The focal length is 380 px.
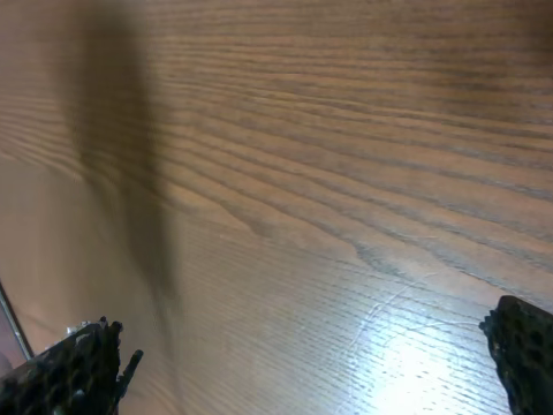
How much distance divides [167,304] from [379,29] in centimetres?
26.7

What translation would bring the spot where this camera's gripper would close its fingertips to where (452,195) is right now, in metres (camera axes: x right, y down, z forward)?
(0.089, -0.041, 0.098)

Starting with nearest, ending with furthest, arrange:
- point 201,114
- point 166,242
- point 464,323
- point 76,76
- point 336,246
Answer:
point 464,323 < point 336,246 < point 201,114 < point 166,242 < point 76,76

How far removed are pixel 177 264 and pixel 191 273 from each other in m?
0.017

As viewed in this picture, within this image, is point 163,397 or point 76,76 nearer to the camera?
point 163,397

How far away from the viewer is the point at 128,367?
0.362 meters

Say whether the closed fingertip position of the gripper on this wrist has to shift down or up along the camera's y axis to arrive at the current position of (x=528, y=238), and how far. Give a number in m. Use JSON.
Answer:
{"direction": "up", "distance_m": 0.020}

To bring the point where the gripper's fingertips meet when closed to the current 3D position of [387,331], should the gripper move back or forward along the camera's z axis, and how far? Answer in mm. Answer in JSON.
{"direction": "forward", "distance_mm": 121}

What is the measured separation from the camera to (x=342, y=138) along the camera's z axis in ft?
0.744

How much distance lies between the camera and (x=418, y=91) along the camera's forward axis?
200 millimetres

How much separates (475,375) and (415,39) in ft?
0.595

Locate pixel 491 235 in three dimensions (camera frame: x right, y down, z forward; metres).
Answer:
(0.108, 0.014, 0.183)

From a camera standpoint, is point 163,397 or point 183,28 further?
point 163,397

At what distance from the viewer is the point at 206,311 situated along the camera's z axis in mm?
300

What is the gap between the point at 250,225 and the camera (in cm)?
27.0

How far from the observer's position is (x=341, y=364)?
0.768 ft

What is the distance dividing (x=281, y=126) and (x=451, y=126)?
107mm

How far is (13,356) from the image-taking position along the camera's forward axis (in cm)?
23.8

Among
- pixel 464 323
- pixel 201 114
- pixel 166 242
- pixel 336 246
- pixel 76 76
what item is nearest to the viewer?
pixel 464 323

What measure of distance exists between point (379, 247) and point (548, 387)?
0.150 m

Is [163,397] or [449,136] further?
[163,397]

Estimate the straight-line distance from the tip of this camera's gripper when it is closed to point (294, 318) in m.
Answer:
0.163

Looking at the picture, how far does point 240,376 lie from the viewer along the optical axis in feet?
0.928

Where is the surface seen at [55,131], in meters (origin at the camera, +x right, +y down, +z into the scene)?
(-0.245, -0.084, 0.421)

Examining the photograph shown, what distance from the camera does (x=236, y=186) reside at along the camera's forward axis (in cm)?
27.6

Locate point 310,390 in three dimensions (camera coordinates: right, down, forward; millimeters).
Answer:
(23, 122, 248)

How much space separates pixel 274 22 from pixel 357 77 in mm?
76
